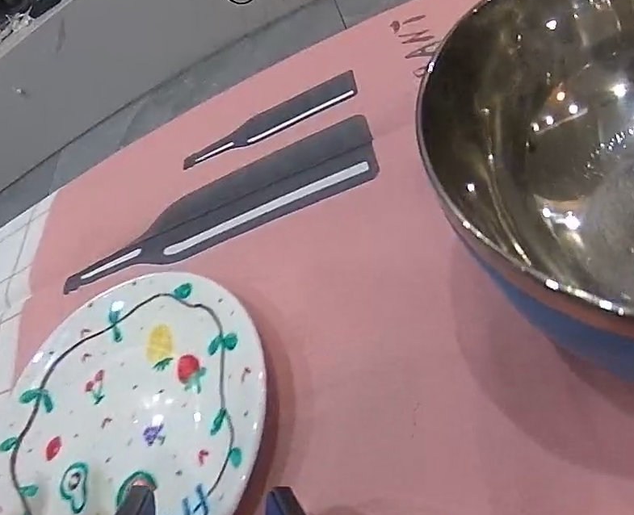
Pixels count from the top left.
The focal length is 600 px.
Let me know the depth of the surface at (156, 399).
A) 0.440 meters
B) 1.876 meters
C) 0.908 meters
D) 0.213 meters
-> D
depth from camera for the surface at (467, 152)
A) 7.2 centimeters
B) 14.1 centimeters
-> B
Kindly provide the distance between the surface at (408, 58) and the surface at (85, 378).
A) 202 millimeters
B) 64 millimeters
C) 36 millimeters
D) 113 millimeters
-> A
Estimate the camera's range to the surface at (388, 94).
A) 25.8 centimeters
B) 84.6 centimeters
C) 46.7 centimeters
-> A
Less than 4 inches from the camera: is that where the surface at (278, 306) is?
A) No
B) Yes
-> A
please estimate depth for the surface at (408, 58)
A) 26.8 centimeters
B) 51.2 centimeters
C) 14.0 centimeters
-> A
